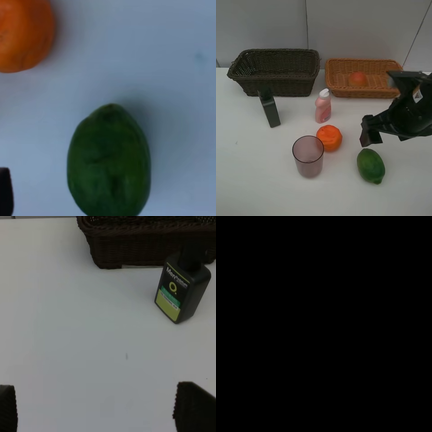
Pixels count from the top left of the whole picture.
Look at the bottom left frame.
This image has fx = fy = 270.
Getting the TCP in line with the dark basket at 153,243 takes 10.9 cm right and 2.2 cm up.
To be in line with the dark green bottle at 182,288, the fingertips should slide 12.9 cm right.
For the fingertips to be even with the dark basket at 153,243, the arm must advance 38.0 cm.
For the fingertips to be even with the dark green bottle at 182,288, the arm must advance 26.7 cm.
